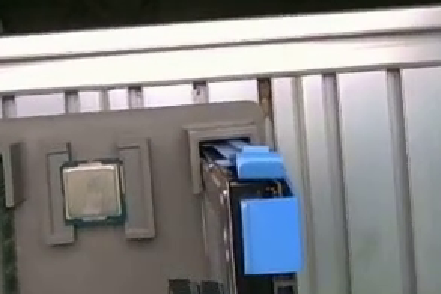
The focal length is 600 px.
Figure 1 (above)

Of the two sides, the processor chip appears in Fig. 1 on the left.
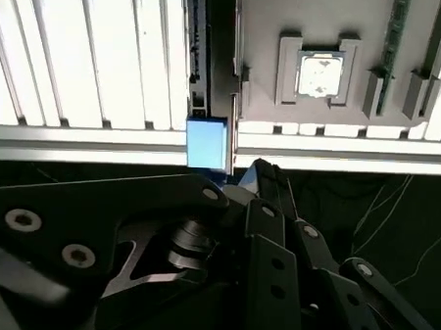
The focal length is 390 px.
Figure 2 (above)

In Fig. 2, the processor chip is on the right.
